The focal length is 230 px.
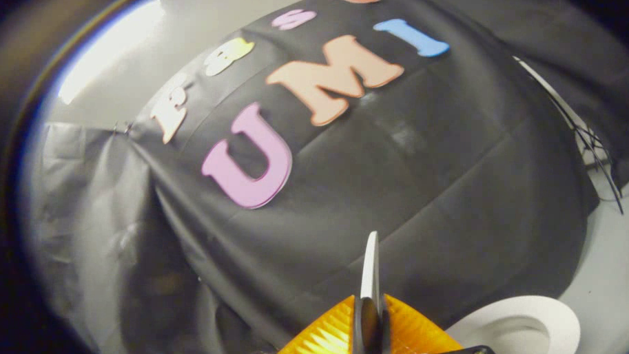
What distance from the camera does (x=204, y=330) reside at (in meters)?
0.449

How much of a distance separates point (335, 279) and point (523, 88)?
3.621 ft

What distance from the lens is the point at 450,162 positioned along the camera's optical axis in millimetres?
590

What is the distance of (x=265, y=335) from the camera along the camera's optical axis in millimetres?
573

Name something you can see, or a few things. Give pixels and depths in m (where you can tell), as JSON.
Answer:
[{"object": "lid", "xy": [370, 275]}, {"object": "white seat", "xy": [512, 341], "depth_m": 0.209}]

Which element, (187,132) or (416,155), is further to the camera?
(187,132)

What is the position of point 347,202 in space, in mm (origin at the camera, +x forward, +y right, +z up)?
(641, 94, -85)

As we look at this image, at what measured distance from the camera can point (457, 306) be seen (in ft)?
1.714

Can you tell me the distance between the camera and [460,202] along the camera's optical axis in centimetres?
56.9

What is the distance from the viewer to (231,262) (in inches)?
26.68

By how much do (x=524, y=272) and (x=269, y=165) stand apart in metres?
0.992

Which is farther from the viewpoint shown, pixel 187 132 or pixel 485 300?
pixel 187 132

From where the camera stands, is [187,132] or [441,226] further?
[187,132]

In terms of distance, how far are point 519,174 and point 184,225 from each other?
1.185m

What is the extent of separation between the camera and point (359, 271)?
2.009ft

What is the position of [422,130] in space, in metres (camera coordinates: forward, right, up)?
(0.618, 0.316, 0.173)

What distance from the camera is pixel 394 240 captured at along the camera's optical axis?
60.2 centimetres

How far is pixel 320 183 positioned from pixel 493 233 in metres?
0.583
